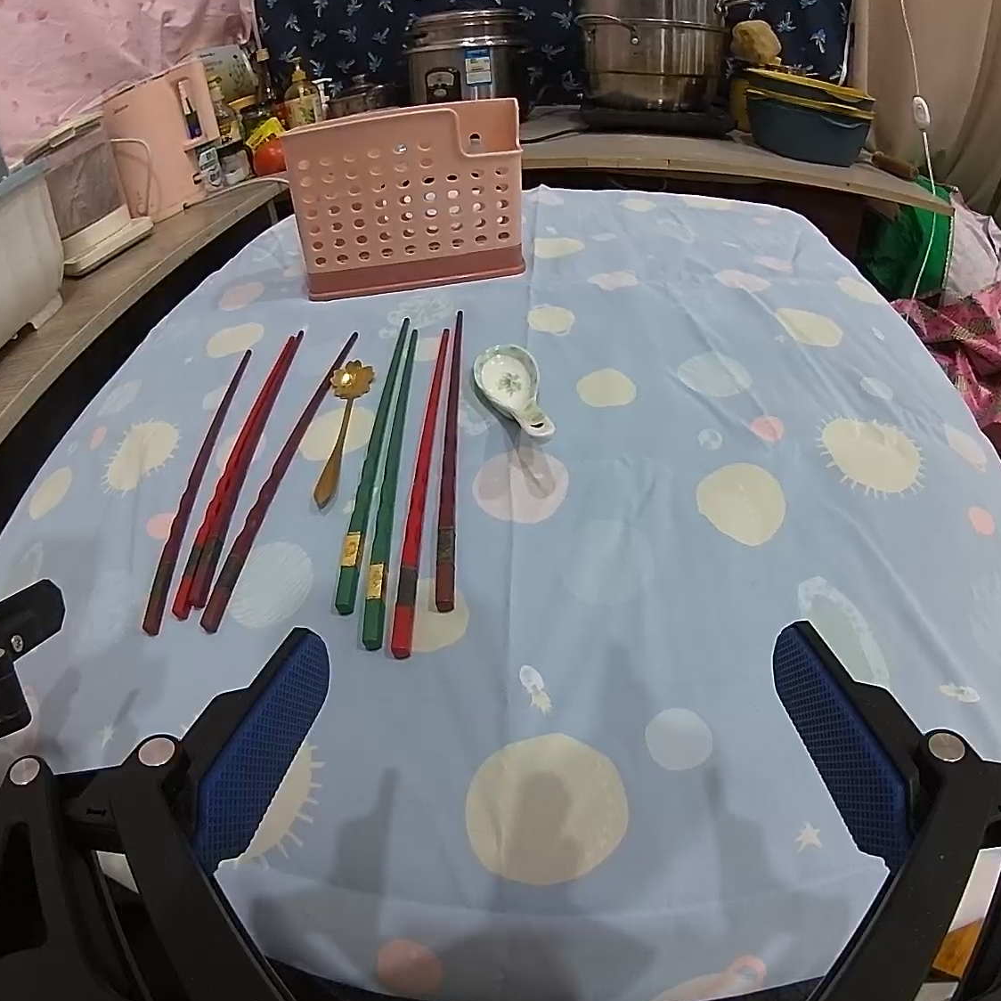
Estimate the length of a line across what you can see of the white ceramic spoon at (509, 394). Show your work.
Physical span ~ 3.1 cm
Edge pixels: (487, 402), (538, 386)
Span in pixels = sqrt((538 - 487)**2 + (402 - 386)**2) = 53 px
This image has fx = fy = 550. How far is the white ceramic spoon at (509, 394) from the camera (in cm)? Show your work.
Distance from the camera = focal length * physical span / span in pixels = 550 * 3.1 / 53 = 32.2 cm
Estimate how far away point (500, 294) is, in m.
0.403
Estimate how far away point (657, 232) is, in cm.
50.5
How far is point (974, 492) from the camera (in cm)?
25.0
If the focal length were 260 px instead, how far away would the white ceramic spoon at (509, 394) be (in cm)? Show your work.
Distance from the camera = focal length * physical span / span in pixels = 260 * 3.1 / 53 = 15.2 cm
